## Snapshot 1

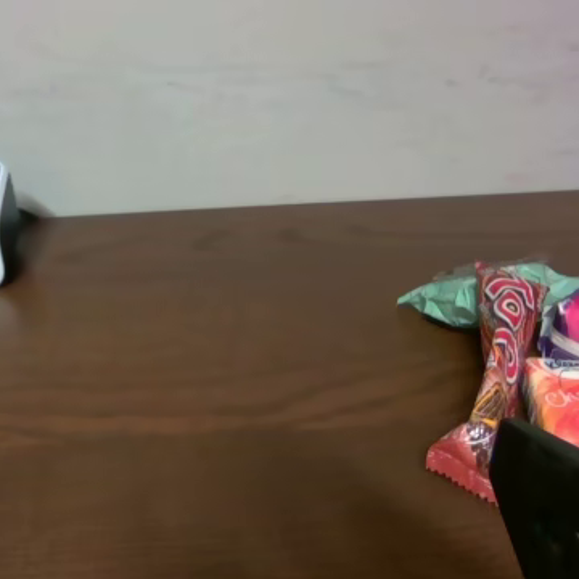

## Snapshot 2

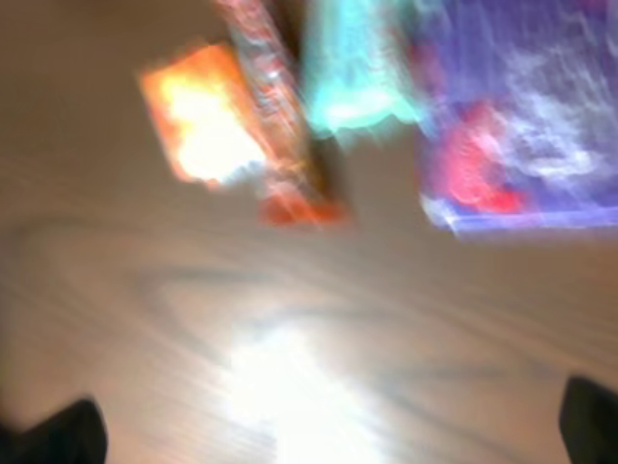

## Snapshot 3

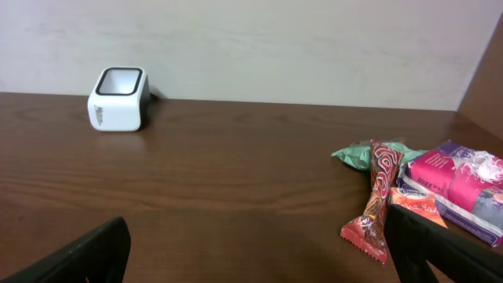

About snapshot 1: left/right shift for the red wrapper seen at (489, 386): 6.2 inches to the right
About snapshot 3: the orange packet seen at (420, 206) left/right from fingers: 8.1 inches to the right
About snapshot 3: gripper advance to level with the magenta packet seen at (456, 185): 7.6 inches
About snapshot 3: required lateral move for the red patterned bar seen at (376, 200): right
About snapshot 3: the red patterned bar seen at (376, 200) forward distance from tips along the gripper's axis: 7.1 inches
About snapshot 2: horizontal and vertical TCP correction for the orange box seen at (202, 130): 2.8 inches to the left, 0.9 inches up
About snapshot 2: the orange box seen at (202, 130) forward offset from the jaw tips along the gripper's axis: 8.4 inches
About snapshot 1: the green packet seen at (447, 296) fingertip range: 13.4 inches
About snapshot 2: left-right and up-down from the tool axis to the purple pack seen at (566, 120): 4.5 inches to the right, 1.5 inches up
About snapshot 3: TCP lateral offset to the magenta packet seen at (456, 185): 10.1 inches to the right
